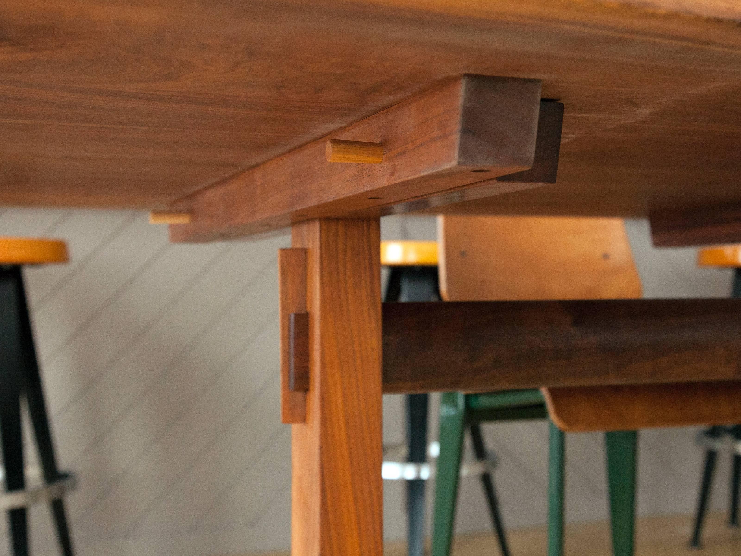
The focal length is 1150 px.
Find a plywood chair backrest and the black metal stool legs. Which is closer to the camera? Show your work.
Plywood chair backrest: pixel (534, 259), depth ≈ 238.8 cm
Black metal stool legs: pixel (704, 488), depth ≈ 314.2 cm
Comparison: 238.8 < 314.2
Closer to the camera: plywood chair backrest
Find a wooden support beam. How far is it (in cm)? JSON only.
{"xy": [407, 167], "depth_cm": 121.4}
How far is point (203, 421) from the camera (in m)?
3.050
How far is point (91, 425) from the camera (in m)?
2.952
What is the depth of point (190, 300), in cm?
304.8
